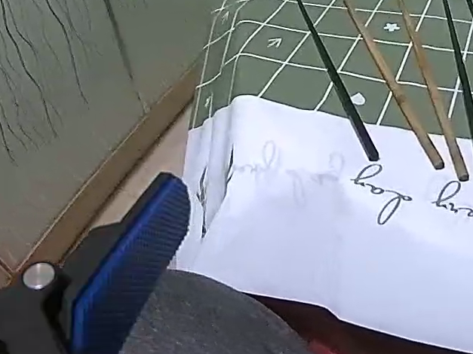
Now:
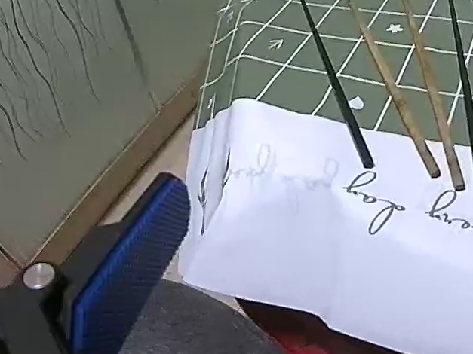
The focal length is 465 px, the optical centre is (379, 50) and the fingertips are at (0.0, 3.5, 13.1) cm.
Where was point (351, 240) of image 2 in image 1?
[359, 231]
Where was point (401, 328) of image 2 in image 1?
[410, 316]
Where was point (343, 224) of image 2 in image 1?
[351, 216]
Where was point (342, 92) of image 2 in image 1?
[344, 88]
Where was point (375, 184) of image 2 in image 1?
[381, 176]
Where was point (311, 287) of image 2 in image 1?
[319, 279]
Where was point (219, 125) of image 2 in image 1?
[219, 123]
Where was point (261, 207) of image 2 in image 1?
[267, 202]
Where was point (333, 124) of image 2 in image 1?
[336, 119]
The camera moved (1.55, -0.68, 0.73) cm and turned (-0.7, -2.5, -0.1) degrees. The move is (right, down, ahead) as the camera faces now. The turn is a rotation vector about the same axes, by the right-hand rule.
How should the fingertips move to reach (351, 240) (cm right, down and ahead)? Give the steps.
In image 1: (359, 231)
Lens distortion: noticeable, but triangulation still works here
Without the rotation = (359, 231) rotated by (0.7, 2.5, 0.1) degrees = (379, 224)
Shift in x = 379 - 351 = 28 px
Pixels from centre = 379 - 379 = 0 px
Depth = (focal length · move right - pixels from centre · move ahead) / shift = (465 · 1.55 - 0 · 0.73) / 28 = (720.75 - 0) / 28 = 720.75 / 28 = 25.7 cm
Right of the camera ≈ -1.7 cm
Down from the camera ≈ 11.2 cm
From the fingertips = (right, down, depth) - fingertips = (-1.7, 11.2, 25.7) - (0.0, 3.5, 13.1) = (-1.7, 7.7, 12.6) cm
Between the fingers? no
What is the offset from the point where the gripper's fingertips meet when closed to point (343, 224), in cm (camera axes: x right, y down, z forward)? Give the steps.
In image 1: (351, 216)
Lens distortion: small
Without the rotation = (351, 216) rotated by (0.7, 2.5, 0.1) degrees = (371, 209)
Shift in x = 371 - 343 = 28 px
Pixels from centre = 371 - 379 = -8 px
Depth = (focal length · move right - pixels from centre · move ahead) / shift = (465 · 1.55 - (-8) · 0.73) / 28 = (720.75 - (-5.84)) / 28 = 726.59 / 28 = 25.9 cm
Right of the camera ≈ -2.1 cm
Down from the camera ≈ 10.3 cm
From the fingertips = (right, down, depth) - fingertips = (-2.1, 10.3, 25.9) - (0.0, 3.5, 13.1) = (-2.1, 6.8, 12.8) cm
Between the fingers? no
